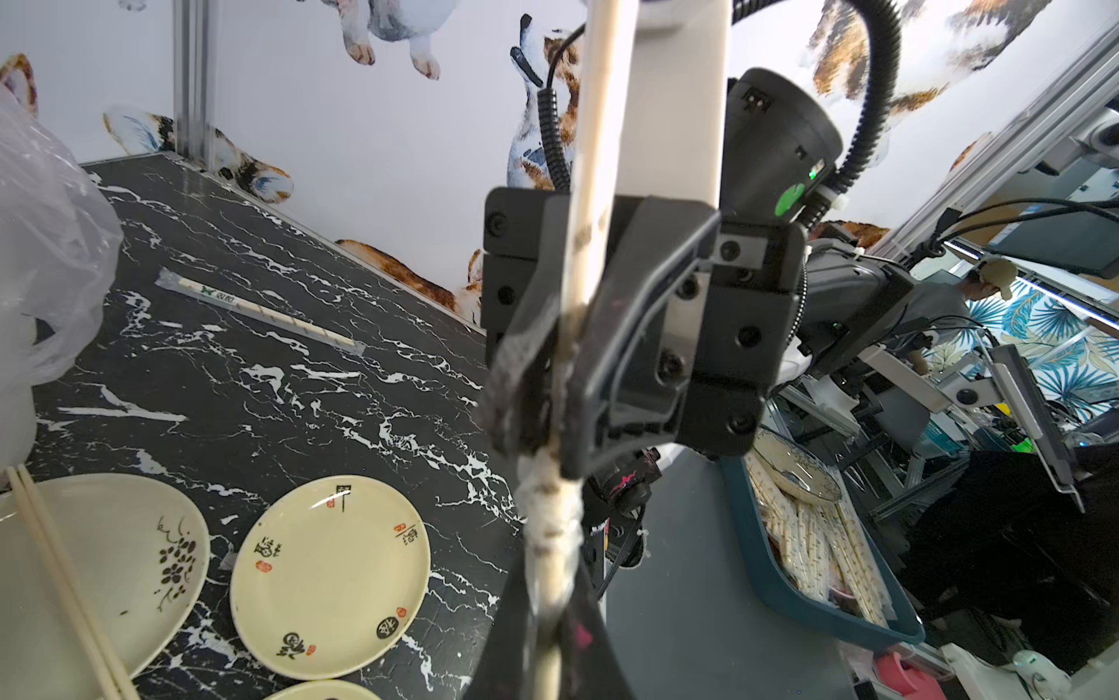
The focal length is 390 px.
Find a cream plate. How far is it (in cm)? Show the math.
Location: (332, 567)
Edge pixels: (265, 512), (395, 642)
Size in the image = sqrt((395 - 265)**2 + (642 - 512)**2) = 184 px
True size ~ 14.8 cm
Distance from the camera = focal length * true size / size in the image = 390 * 14.8 / 184 = 31.4 cm
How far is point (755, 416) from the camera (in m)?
0.117
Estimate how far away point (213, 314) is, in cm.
45.1
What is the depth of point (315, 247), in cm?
61.8
